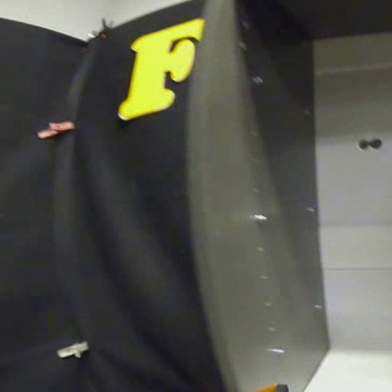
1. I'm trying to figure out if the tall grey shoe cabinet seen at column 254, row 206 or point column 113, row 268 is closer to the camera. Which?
The tall grey shoe cabinet seen at column 254, row 206.
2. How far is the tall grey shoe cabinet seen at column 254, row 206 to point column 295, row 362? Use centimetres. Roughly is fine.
Approximately 23 cm.
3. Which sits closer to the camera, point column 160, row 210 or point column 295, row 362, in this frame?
Point column 295, row 362.
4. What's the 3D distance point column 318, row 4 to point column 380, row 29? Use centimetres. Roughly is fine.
Approximately 13 cm.
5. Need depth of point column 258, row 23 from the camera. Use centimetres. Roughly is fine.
Approximately 38 cm.
